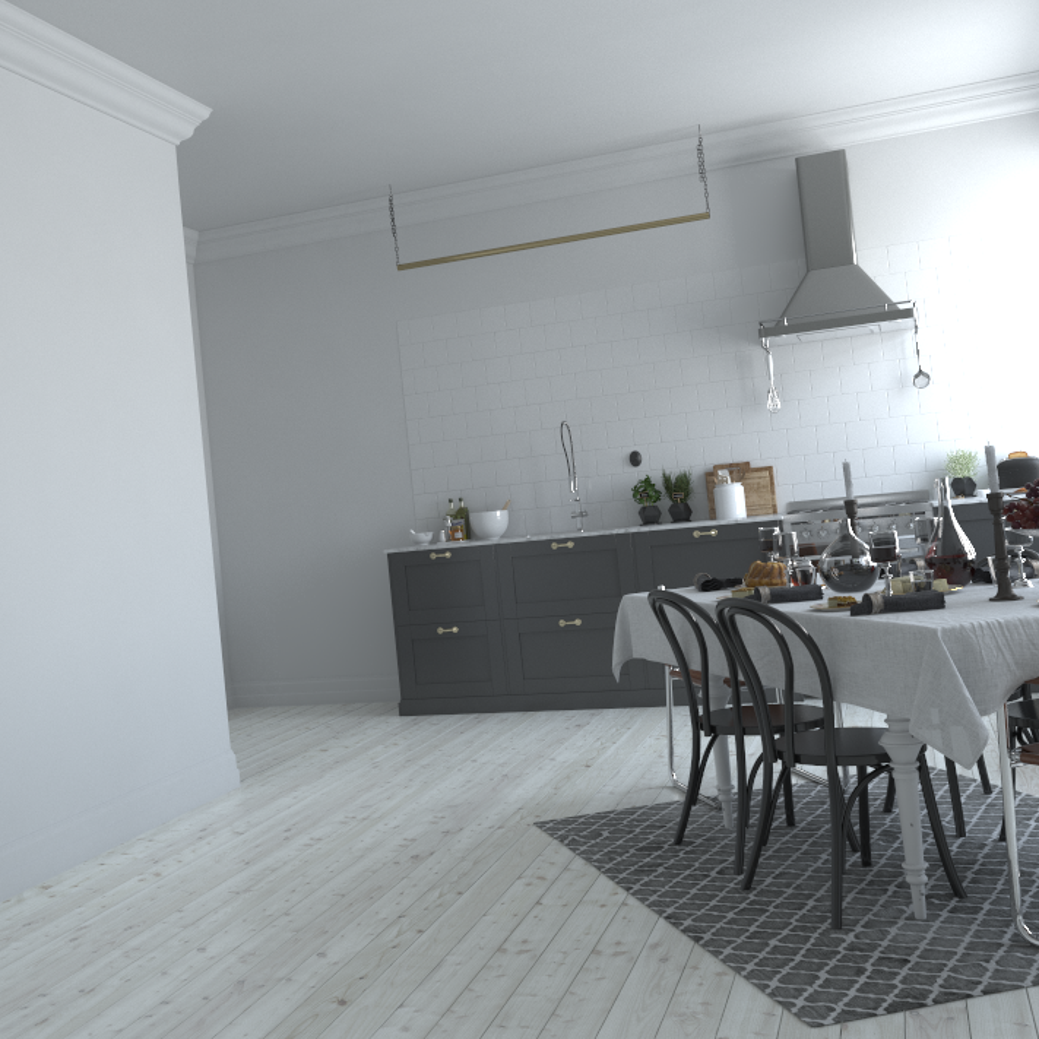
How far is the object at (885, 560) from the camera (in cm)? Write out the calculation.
Edge pixels: (881, 531), (889, 592)
True size: about 18.1 cm
Size in the image = sqrt((889 - 881)^2 + (592 - 531)^2) = 62 px
Focal length: about 1300 px
Distance = focal length * true size / size in the image = 1300 * 18.1 / 62 = 379.5 cm
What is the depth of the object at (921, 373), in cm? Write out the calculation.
Edge pixels: (917, 331), (915, 387)
True size: about 32.3 cm
Size in the image = sqrt((917 - 915)^2 + (387 - 331)^2) = 56 px
Distance = focal length * true size / size in the image = 1300 * 32.3 / 56 = 749.8 cm
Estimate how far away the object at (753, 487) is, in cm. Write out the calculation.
Edge pixels: (705, 492), (776, 492)
True size: about 42.4 cm
Size in the image = 776 - 705 = 71 px
Distance = focal length * true size / size in the image = 1300 * 42.4 / 71 = 776.3 cm
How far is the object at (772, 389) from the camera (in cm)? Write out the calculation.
Edge pixels: (771, 353), (772, 413)
True size: about 35.6 cm
Size in the image = sqrt((772 - 771)^2 + (413 - 353)^2) = 60 px
Distance = focal length * true size / size in the image = 1300 * 35.6 / 60 = 771.3 cm
